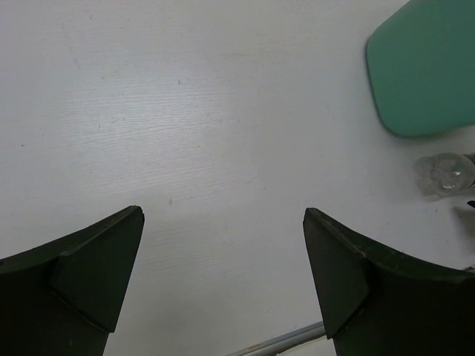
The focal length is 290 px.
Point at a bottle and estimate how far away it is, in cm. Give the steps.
Location: (446, 174)
Edge pixels: (442, 153), (450, 194)
Span in the image = √((450 − 442)² + (194 − 153)²) = 42 px
Physical span ≈ 6.4 cm
Distance from the camera = focal length × physical span / span in the image = 290 × 6.4 / 42 = 44.2 cm
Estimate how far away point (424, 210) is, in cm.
46.5
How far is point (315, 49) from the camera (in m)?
0.426
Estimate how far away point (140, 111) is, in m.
0.352
